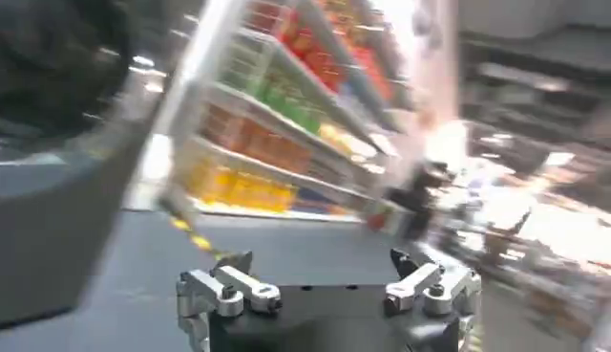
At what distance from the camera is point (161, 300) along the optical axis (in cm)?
103.5

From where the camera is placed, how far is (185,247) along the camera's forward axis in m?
1.52

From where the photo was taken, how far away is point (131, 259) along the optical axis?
1197 millimetres

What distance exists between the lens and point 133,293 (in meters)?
1.00

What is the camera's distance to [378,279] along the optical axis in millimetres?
2505

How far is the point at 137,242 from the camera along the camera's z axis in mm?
1353

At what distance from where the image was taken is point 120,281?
3.407 feet
